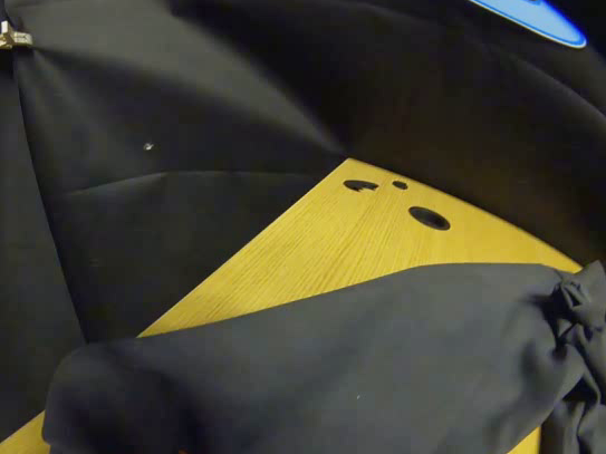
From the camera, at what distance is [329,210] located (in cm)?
38.9

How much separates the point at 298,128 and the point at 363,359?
1.382 feet

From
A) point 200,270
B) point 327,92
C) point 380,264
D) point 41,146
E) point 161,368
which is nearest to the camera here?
point 161,368

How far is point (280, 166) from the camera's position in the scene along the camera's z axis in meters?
0.558

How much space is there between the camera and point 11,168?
0.363 m

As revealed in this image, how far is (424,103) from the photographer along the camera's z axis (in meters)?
0.448

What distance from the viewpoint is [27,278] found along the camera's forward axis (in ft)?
1.342

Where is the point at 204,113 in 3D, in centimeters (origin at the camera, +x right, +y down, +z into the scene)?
(-12.7, -19.3, 49.2)

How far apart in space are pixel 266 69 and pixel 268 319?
43.0 cm

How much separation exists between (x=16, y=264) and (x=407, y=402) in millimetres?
522

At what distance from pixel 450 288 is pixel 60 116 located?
0.516 meters

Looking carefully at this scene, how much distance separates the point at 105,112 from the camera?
0.430 meters

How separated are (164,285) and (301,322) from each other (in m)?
0.419

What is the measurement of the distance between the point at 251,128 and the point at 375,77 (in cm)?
20.7

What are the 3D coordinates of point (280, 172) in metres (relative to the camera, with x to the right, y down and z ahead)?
(-0.031, -0.097, 0.561)

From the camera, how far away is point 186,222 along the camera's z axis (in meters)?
0.542

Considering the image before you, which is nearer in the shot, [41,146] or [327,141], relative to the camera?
[41,146]

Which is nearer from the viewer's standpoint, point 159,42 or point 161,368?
point 161,368

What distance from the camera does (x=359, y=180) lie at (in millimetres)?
490

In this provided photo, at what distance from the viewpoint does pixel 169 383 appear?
0.510 ft

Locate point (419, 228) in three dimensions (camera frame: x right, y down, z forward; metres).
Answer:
(0.134, -0.005, 0.395)

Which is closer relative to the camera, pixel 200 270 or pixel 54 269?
pixel 54 269

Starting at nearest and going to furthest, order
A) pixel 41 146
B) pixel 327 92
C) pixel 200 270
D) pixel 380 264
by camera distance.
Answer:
1. pixel 380 264
2. pixel 41 146
3. pixel 327 92
4. pixel 200 270
